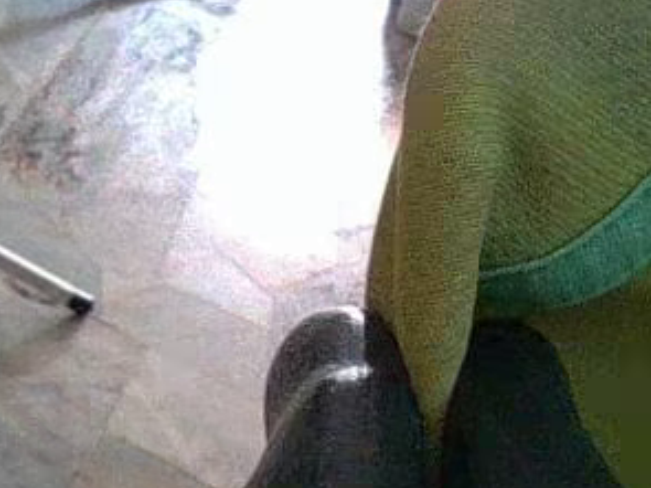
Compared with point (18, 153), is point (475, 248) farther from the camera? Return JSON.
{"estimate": false}
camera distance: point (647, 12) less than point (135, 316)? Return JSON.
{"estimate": true}
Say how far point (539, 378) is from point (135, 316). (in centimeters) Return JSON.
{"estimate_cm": 110}
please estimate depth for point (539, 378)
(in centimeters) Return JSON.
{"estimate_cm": 7}
